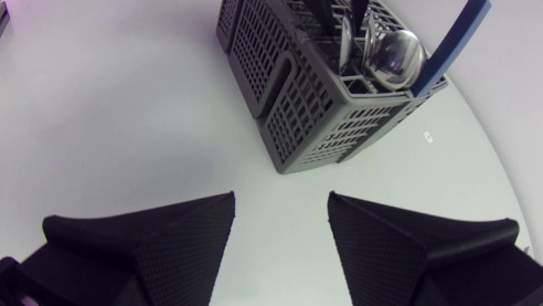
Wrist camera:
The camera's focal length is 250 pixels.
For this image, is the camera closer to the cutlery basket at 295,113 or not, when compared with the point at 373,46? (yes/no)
No.
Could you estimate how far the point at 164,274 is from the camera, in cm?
6.2 cm.
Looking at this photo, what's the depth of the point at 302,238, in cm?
21.0 cm.
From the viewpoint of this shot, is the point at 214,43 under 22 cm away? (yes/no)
No.
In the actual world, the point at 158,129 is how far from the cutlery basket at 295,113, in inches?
5.0 in.
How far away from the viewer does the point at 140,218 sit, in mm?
69 mm.
